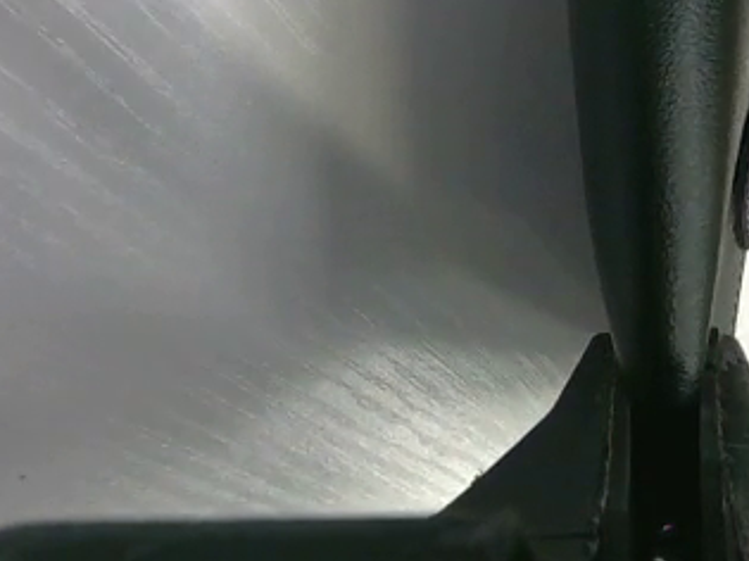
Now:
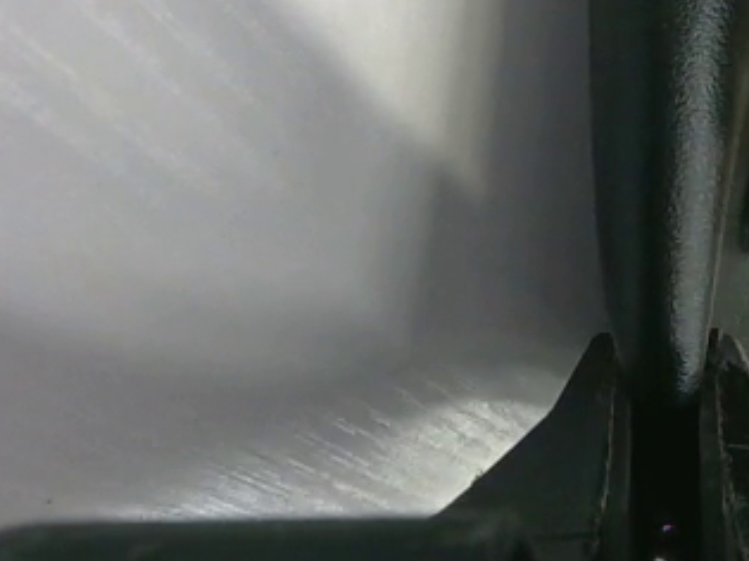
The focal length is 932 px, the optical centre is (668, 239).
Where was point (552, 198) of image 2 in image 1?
[482, 204]
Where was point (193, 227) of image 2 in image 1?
[143, 223]
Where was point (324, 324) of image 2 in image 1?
[270, 316]
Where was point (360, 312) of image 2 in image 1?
[303, 306]
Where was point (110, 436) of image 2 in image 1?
[75, 414]
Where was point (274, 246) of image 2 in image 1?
[219, 242]
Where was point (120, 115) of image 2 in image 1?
[72, 123]
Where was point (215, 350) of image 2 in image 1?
[169, 337]
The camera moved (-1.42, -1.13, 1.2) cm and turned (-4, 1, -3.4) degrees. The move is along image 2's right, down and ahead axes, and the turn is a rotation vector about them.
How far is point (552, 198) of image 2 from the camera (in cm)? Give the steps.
Same point in image 1: (482, 204)
Lens distortion: small
Corrected for the turn = (482, 204) rotated by (4, -1, 3.4) degrees = (468, 127)
Shift in x = 468 − 552 = -84 px
Pixels from centre = 468 − 668 = -200 px
Depth = (focal length × move right − pixels from centre × move ahead) ÷ shift = (932 × (-1.42) − (-200) × 1.2) ÷ (-84) = (-1323.44 − (-240)) ÷ (-84) = -1083.44 ÷ (-84) = 12.9 cm
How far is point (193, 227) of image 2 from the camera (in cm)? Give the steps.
Same point in image 1: (143, 223)
Lens distortion: small
Corrected for the turn = (143, 223) rotated by (4, -1, 3.4) degrees = (123, 125)
Shift in y = 125 − 227 = -102 px
Pixels from centre = 125 − 239 = -114 px
Depth = (focal length × move down − pixels from centre × move ahead) ÷ shift = (932 × (-1.13) − (-114) × 1.2) ÷ (-102) = (-1053.16 − (-136.8)) ÷ (-102) = -916.36 ÷ (-102) = 9.0 cm
